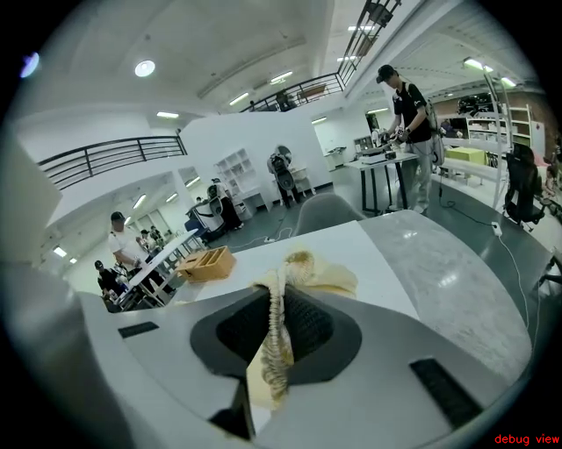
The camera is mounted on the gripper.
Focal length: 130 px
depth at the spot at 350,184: 3.17 m
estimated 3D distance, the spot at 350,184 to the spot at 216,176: 3.81 m
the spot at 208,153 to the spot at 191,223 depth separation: 0.57 m
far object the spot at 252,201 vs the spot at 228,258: the spot at 252,201
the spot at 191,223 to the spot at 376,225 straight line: 3.69 m
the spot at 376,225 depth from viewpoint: 0.43 m
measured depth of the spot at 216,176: 3.67 m
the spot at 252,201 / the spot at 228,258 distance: 3.74 m
